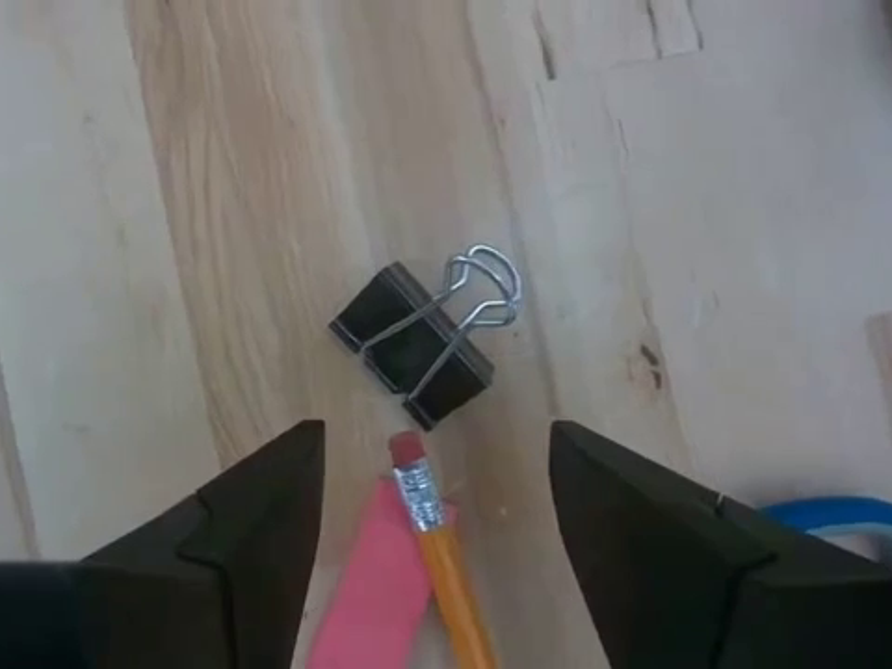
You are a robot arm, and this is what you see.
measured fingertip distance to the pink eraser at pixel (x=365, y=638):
5.3 cm
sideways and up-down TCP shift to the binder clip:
left 0.8 cm, then up 1.4 cm
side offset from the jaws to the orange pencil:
left 0.4 cm
